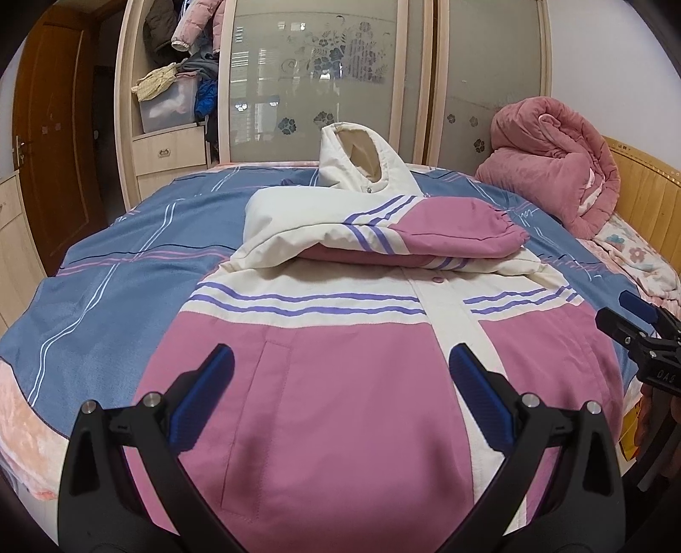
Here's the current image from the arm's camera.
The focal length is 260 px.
**Question:** Which is nearer to the camera, would you say: point (435,214) or point (444,178)?
(1) point (435,214)
(2) point (444,178)
**Answer:** (1)

**Question:** What is the Euclidean distance between point (425,366) and point (353,83)?
(1) 73.4 centimetres
(2) 115.9 centimetres
**Answer:** (2)

**Question:** Are the camera and point (425,366) separated by more than 10 centimetres?
(1) No
(2) Yes
**Answer:** (2)

**Question:** Relative to point (317,206), how far back does point (353,83) sit?
(1) 18.7 centimetres
(2) 62.2 centimetres
(3) 41.7 centimetres
(4) 27.9 centimetres
**Answer:** (2)

**Question:** Report the depth value at point (222,332).
(1) 10.2 centimetres
(2) 36.6 centimetres
(3) 19.3 centimetres
**Answer:** (3)

**Question:** Point (317,206) from point (222,332), distance?
(1) 18.8 centimetres
(2) 9.1 centimetres
**Answer:** (1)

